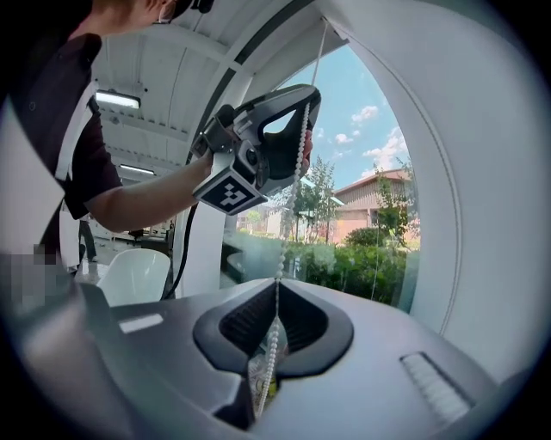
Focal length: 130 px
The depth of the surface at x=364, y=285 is 13 inches.
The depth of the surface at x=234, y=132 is 5 inches.
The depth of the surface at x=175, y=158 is 108 inches.
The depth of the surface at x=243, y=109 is 5 inches.
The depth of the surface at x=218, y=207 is 6 inches.
